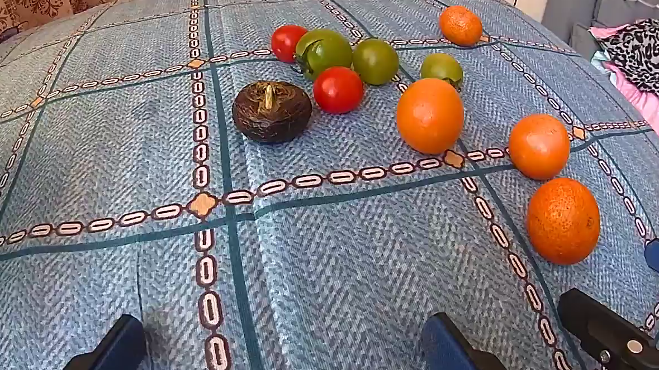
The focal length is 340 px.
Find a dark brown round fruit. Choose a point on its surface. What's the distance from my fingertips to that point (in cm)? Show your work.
Where the fingertips would meet: at (280, 312), depth ≈ 13.1 cm
Dark brown round fruit: at (271, 112), depth ≈ 15.2 cm
Forward = object depth - fingertip depth = 15.2 - 13.1 = 2.1 cm
Right of the fingertips ≈ -0.4 cm
Down from the fingertips ≈ -8.5 cm
Distance = √(forward² + right² + down²) = √(2.1² + (-0.4)² + (-8.5)²) = 8.8 cm
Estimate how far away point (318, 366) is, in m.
0.104
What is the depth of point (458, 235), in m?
0.131
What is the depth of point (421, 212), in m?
0.139
